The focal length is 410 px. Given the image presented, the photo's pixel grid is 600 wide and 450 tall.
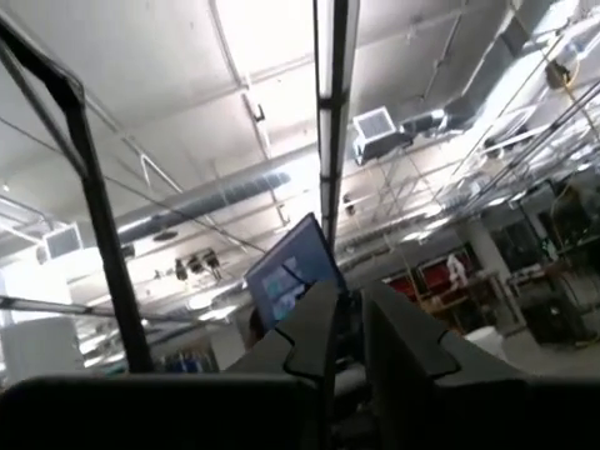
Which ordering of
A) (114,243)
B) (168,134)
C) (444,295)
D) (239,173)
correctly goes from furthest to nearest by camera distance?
(444,295)
(239,173)
(168,134)
(114,243)

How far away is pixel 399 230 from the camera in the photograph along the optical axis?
471.9 centimetres

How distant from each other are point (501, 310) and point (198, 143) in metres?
3.68

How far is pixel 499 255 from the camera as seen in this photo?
4602 millimetres

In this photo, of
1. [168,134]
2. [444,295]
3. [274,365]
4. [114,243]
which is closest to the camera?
[274,365]

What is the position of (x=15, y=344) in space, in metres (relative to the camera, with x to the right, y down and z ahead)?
(-2.401, 1.009, 3.392)

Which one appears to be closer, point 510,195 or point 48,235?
point 48,235

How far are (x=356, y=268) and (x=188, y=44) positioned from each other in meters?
3.11

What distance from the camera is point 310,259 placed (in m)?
1.30

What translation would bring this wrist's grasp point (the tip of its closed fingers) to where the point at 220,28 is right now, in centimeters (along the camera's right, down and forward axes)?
(-45.3, -111.2, 212.2)

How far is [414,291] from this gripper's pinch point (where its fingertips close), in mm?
4665

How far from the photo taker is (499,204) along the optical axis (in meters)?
4.74

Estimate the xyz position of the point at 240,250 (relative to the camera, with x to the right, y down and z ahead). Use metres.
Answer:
(-0.738, 0.322, 5.008)

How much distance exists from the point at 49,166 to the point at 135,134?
0.63 meters

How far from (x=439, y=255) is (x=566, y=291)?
1.40m

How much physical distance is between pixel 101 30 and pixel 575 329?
4.94m

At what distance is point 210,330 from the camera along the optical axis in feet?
14.94

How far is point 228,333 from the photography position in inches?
179.19

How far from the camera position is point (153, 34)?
211.8 cm

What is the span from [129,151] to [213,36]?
3.519 ft

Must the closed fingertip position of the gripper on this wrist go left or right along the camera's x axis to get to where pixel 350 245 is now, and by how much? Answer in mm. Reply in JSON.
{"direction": "right", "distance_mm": 581}

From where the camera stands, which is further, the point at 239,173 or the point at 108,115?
the point at 239,173

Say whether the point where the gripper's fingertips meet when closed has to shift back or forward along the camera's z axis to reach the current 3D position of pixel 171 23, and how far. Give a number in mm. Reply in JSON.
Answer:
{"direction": "forward", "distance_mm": 1991}

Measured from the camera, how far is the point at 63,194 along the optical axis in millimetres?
3044

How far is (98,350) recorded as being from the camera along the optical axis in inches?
172.87

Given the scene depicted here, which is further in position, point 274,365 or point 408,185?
point 408,185

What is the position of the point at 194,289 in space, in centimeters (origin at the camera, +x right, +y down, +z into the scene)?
(-123.5, 75.6, 470.4)
